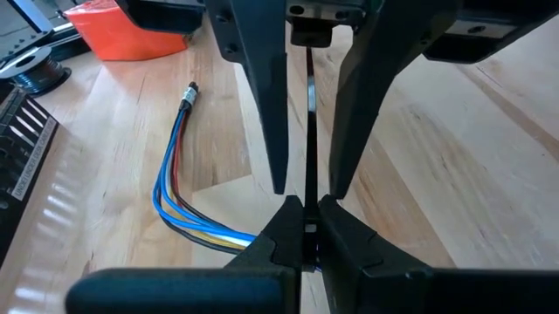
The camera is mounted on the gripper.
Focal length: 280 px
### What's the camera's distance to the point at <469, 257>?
The camera is 0.131 meters from the point at <469, 257>.

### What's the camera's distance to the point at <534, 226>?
The camera is 0.133 meters from the point at <534, 226>.

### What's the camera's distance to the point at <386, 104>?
The camera is 0.208 meters from the point at <386, 104>.

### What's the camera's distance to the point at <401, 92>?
The camera is 0.212 meters from the point at <401, 92>.

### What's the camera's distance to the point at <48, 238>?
The camera is 0.202 meters from the point at <48, 238>.

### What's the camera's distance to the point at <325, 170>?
The camera is 0.183 meters from the point at <325, 170>.

